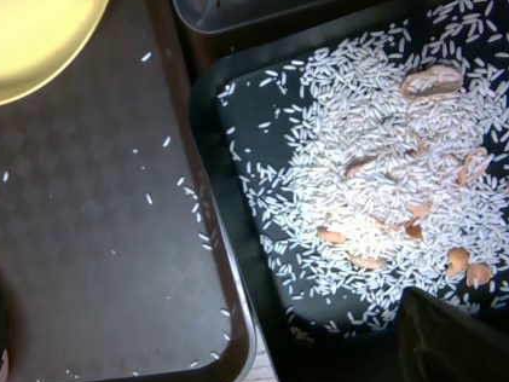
<question>Which way and how far, on each of its three axes, should the hand travel to reach the black tray at column 350, row 366? Use centimeters.</question>
<answer>Go 8.7 centimeters to the right, 12.1 centimeters down and 8.7 centimeters forward.</answer>
